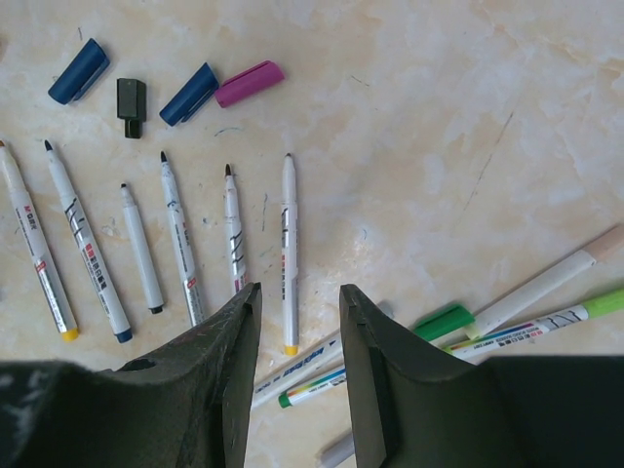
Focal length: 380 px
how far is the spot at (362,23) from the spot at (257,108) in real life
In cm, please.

Roughly 8.1 cm in a straight line.

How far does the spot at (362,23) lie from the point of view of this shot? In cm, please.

Around 22.8 cm.

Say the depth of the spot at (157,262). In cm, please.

Looks like 25.0 cm.

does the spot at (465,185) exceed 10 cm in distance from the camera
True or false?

True

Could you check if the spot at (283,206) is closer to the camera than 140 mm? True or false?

False

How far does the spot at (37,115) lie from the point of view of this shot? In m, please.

It's 0.234 m away.

